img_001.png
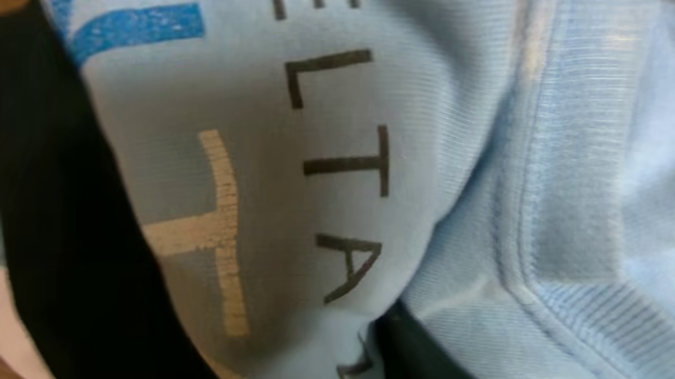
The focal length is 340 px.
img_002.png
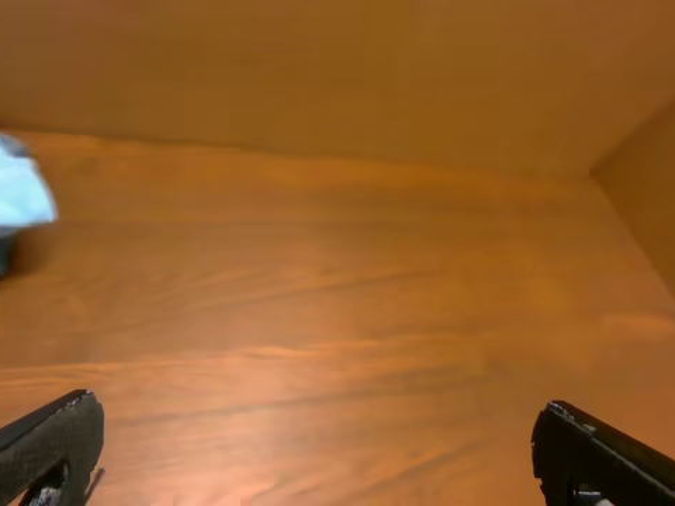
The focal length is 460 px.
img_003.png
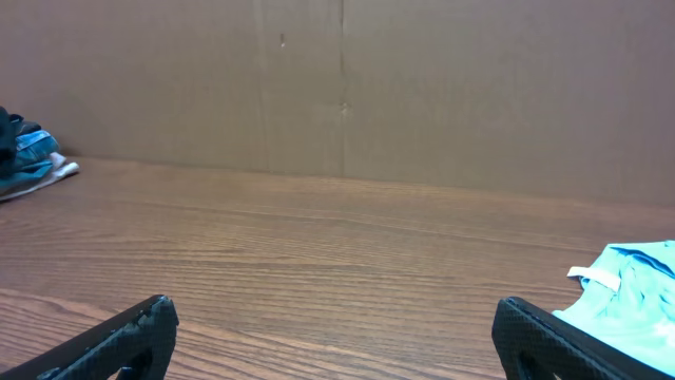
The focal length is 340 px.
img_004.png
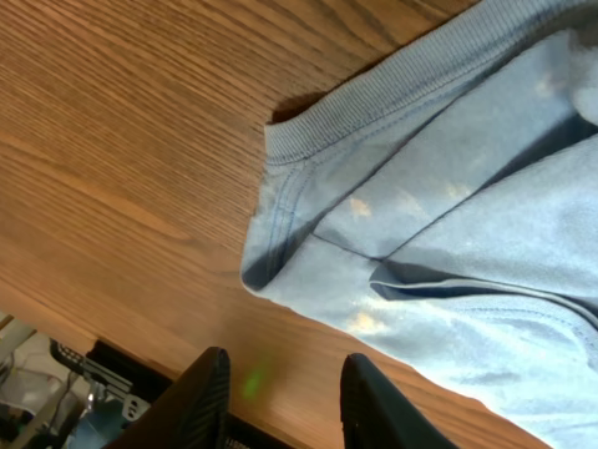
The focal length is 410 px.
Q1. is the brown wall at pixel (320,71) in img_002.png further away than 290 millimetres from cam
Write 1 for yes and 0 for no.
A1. 1

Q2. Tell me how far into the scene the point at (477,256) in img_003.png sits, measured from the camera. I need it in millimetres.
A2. approximately 423 millimetres

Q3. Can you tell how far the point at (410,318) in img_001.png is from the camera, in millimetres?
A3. approximately 77 millimetres

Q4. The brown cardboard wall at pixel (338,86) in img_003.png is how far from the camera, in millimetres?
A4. approximately 573 millimetres

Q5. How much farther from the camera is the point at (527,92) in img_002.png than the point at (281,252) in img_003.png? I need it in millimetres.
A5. 408 millimetres

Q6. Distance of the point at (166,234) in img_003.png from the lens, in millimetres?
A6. approximately 472 millimetres

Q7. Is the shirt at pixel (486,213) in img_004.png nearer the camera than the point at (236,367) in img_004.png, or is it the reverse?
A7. the shirt at pixel (486,213) in img_004.png

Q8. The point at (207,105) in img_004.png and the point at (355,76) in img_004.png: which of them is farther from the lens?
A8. the point at (207,105) in img_004.png

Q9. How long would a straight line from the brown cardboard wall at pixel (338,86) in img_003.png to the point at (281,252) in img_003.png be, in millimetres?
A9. approximately 298 millimetres

